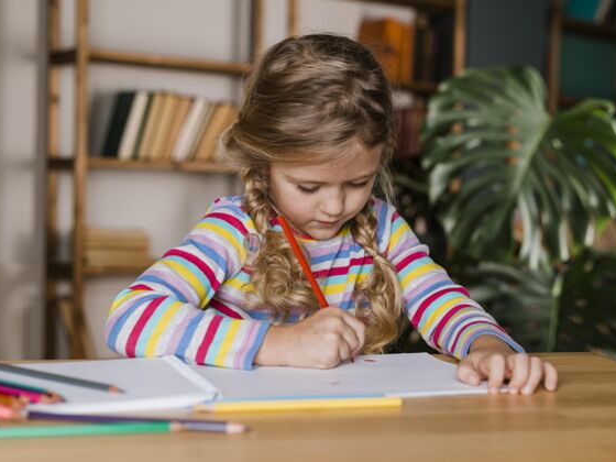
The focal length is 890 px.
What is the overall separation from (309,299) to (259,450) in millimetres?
651

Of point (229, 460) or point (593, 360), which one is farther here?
point (593, 360)

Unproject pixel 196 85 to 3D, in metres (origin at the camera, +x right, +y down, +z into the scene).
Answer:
(-0.43, -0.56, 3.43)

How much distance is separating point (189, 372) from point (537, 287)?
4.95 ft

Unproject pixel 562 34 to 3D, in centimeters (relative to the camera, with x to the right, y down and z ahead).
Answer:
(124, -96, 435)

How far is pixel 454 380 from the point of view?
91 centimetres

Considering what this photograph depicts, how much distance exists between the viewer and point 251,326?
3.29 feet

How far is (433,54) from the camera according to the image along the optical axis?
3804 millimetres

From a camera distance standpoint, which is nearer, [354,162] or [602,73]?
[354,162]

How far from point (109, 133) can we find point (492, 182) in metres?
1.45

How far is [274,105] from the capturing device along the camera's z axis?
1239 mm

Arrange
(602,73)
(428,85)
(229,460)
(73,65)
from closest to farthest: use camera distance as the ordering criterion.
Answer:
(229,460) < (73,65) < (428,85) < (602,73)

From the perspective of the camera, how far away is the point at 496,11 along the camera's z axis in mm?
3859

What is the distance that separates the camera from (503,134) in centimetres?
232

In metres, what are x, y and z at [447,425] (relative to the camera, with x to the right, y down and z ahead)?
(0.11, 0.16, 0.72)

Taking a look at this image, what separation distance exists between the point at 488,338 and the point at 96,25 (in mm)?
2482

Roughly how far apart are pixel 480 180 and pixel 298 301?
1.11 m

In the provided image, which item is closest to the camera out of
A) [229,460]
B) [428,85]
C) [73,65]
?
[229,460]

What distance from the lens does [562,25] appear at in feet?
13.5

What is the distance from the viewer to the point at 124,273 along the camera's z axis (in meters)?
3.10

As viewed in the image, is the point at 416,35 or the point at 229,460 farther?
the point at 416,35

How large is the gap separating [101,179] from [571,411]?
268cm

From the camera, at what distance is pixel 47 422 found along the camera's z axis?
0.68 meters
